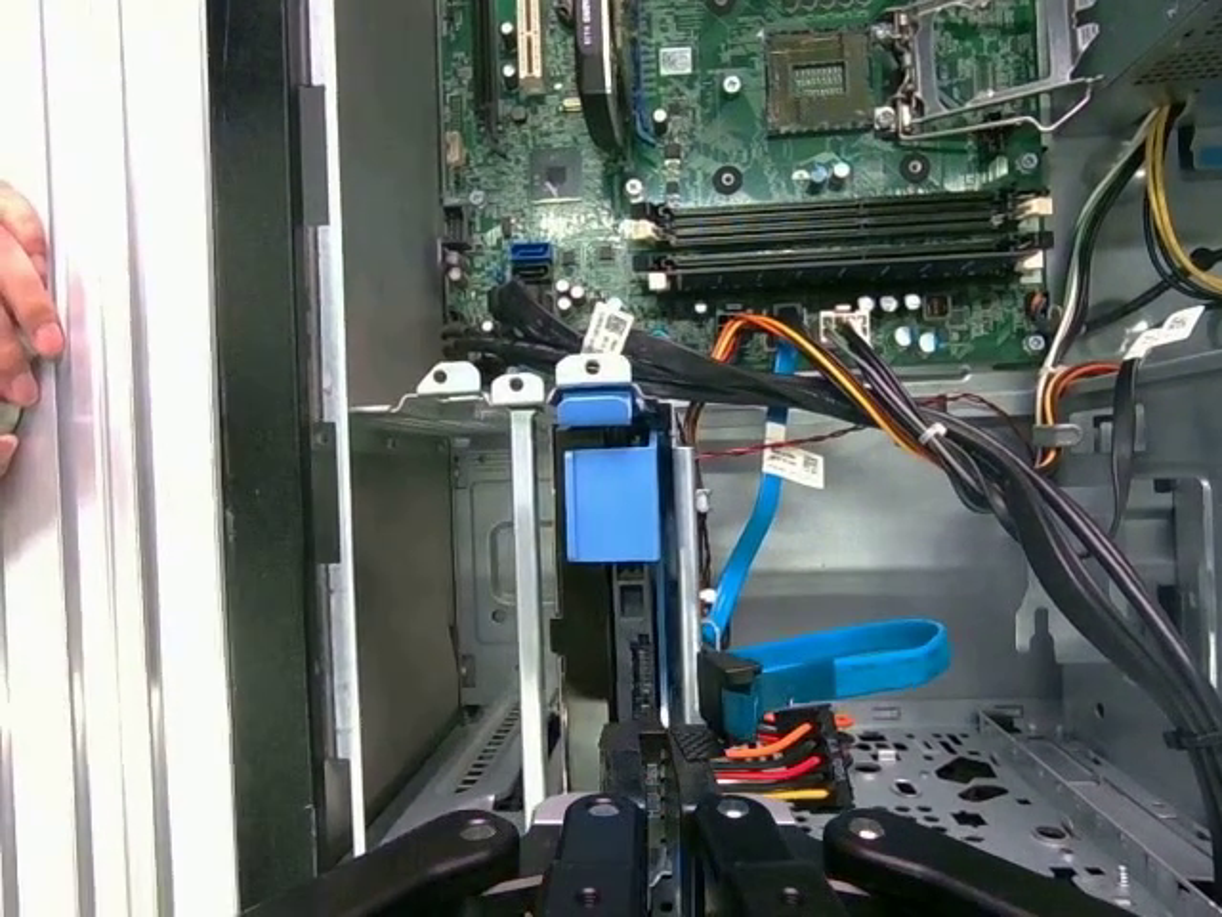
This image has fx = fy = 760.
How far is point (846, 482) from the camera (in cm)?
32.8
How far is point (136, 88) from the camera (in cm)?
35.8
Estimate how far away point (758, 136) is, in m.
0.312
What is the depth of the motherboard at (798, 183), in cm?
31.2
